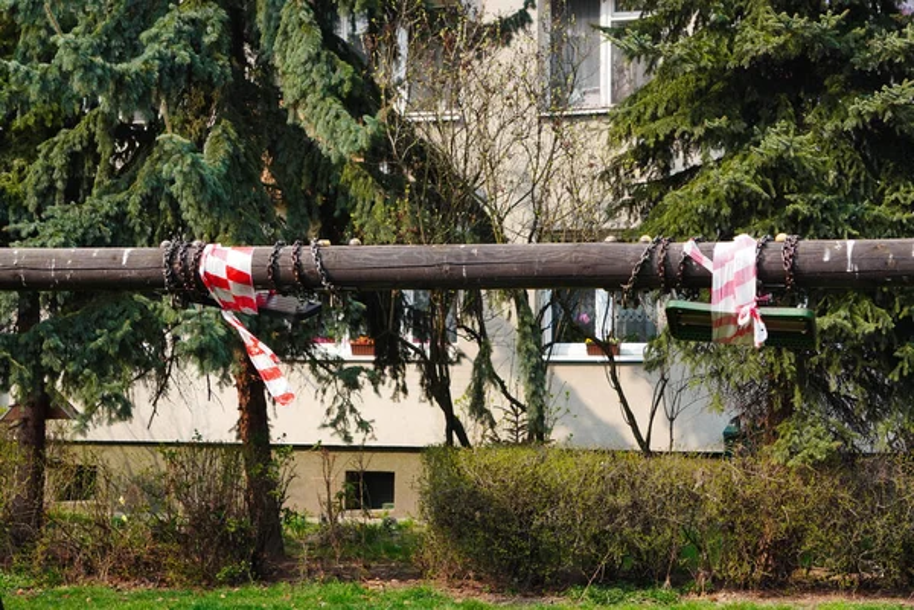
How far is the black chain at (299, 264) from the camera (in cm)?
804.7
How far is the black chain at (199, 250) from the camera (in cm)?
818.0
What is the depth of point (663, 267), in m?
7.617
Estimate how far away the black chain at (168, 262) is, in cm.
818.0
